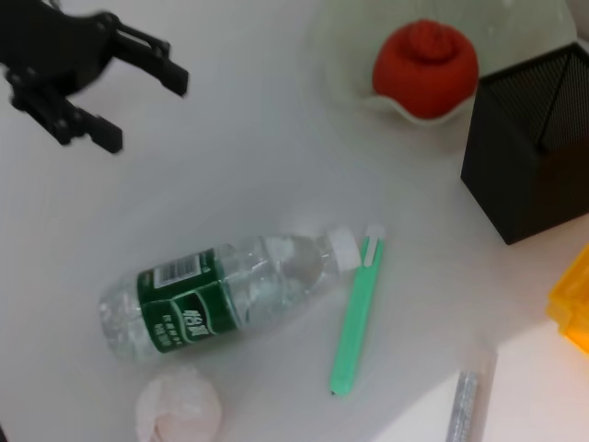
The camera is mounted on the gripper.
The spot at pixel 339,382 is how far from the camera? Approx. 37.1 cm.
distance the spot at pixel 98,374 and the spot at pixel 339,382 Approx. 17.3 cm.
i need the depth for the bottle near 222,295 Approx. 37.5 cm.
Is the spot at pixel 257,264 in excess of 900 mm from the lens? Nope.
